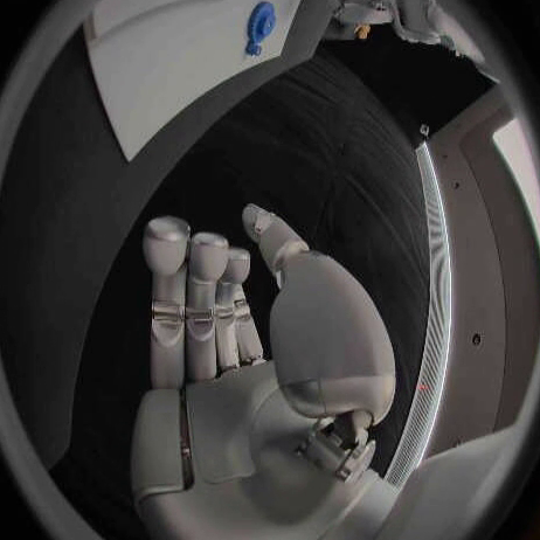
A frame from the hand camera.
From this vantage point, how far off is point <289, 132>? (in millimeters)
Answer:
748
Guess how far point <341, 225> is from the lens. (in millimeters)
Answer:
845
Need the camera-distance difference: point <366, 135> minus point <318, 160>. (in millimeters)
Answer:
235
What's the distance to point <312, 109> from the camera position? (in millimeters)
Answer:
839
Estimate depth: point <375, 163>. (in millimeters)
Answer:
1044
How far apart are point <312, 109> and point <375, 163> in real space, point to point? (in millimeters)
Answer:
654
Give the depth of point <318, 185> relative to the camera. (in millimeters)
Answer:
794
